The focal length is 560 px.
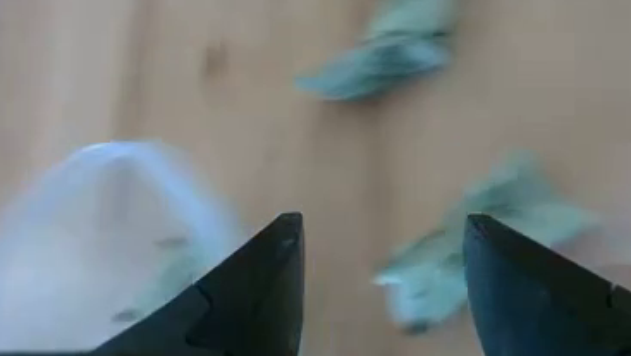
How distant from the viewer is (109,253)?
0.224m

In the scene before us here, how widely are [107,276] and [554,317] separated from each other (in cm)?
18.8

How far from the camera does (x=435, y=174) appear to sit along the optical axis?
178 millimetres

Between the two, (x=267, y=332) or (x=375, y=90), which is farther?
(x=375, y=90)

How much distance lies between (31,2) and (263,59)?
151mm

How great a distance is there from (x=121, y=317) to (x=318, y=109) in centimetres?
10.7

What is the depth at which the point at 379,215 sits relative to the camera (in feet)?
0.599

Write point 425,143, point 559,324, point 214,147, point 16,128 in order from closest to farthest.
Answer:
point 559,324 → point 425,143 → point 214,147 → point 16,128

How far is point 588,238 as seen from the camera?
156mm

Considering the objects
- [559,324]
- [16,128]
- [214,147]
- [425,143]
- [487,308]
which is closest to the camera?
[559,324]

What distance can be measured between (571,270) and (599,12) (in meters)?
0.123

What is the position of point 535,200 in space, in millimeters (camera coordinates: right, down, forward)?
(64, 6, 161)

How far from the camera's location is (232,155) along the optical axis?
0.212 metres

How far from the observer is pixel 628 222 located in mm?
152

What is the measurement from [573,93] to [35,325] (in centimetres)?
21.8

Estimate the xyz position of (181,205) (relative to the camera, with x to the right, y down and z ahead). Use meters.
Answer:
(-0.051, 0.010, 0.216)

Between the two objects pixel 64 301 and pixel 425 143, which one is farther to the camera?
pixel 64 301

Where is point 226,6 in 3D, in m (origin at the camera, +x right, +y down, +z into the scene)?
(-0.038, -0.073, 0.232)

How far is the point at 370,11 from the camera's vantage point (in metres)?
0.203

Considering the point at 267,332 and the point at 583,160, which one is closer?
the point at 267,332

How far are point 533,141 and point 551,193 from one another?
0.66 inches

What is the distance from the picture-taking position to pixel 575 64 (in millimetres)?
168

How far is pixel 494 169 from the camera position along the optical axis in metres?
0.171
